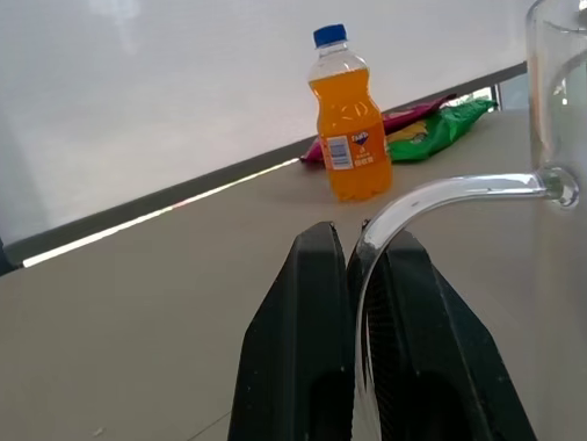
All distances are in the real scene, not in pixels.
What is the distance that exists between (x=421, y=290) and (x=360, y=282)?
0.01m

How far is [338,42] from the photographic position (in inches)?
16.17

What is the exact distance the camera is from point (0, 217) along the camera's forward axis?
0.62 m

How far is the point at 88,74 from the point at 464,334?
69.9cm

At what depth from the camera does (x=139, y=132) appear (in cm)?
69.6

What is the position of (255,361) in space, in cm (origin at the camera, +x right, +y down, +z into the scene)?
(-0.5, 2.0, 6.5)

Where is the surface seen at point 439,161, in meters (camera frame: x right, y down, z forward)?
(0.158, -0.064, 0.495)

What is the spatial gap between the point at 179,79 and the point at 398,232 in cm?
69.4

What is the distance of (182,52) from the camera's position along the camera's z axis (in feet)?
2.31

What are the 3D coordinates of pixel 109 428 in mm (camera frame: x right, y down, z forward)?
(-83, 94, 211)

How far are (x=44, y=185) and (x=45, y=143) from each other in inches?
2.29

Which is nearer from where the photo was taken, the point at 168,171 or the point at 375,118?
the point at 375,118

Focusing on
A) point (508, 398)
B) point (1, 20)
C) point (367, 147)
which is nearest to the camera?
point (508, 398)

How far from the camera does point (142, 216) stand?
2.330 ft

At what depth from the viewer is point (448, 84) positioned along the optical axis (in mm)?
997

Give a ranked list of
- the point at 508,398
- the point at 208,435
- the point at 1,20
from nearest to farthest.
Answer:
the point at 508,398, the point at 208,435, the point at 1,20

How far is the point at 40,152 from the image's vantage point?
2.081 ft

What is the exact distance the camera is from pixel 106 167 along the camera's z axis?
2.228 feet

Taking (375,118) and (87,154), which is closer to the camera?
(375,118)

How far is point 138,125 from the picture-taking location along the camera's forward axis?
0.69 m

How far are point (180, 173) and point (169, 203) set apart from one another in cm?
5.1

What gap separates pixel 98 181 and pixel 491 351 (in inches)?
27.22

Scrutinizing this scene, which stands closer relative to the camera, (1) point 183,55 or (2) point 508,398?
(2) point 508,398
